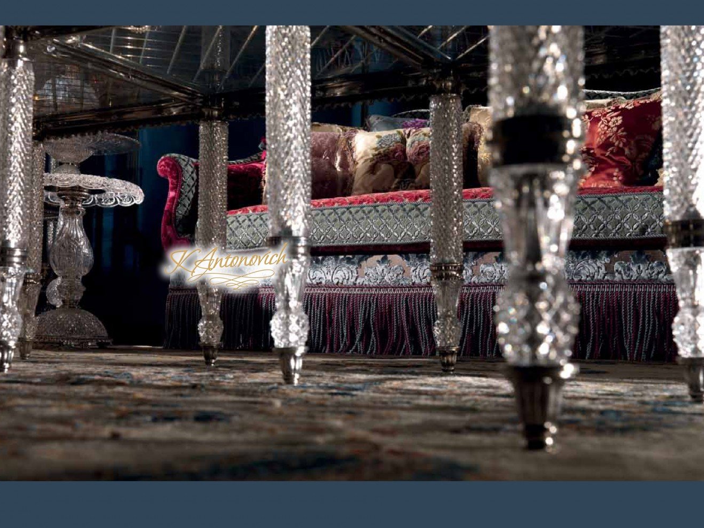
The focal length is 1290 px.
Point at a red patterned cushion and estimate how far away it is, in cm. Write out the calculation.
Position in the image: (620, 141)
Edges: (591, 186), (655, 95)
Size in the image = √((655 - 591)² + (186 - 95)²) = 111 px
Real size ≈ 38.0 cm
Distance = focal length × real size / size in the image = 1290 × 38.0 / 111 = 441.6 cm
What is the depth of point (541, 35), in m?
2.321
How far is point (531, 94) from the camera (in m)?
2.313
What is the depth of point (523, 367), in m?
2.350
